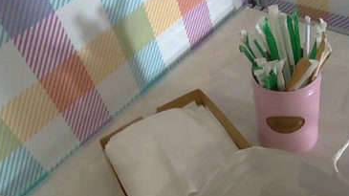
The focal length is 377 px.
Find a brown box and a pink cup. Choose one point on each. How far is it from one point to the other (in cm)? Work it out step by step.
Brown box: pixel (171, 154), depth ≈ 63.0 cm
Pink cup: pixel (287, 111), depth ≈ 55.9 cm
Difference in the image plane ≈ 19.1 cm
Depth difference = 63.0 - 55.9 = 7.1 cm
Total distance = √(difference in the image plane² + depth difference²) = √(19.1² + 7.1²) = 20.4 cm
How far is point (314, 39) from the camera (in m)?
0.556
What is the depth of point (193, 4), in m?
0.881
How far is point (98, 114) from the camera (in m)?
0.790
